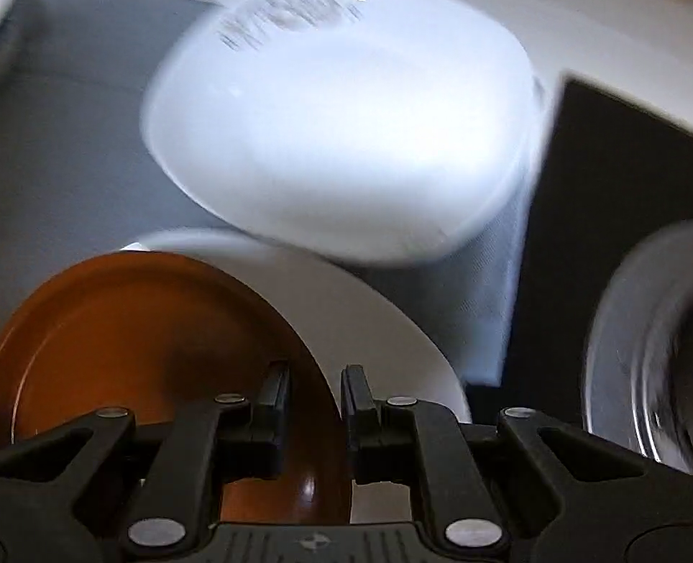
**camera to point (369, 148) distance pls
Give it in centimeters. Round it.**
31 cm

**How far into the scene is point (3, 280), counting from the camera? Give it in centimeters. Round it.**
27 cm

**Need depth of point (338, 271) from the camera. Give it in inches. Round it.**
10 in

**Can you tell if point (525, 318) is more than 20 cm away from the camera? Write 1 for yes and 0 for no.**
1

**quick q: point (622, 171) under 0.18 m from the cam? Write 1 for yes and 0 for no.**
0

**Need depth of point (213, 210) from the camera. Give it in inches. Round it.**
10 in

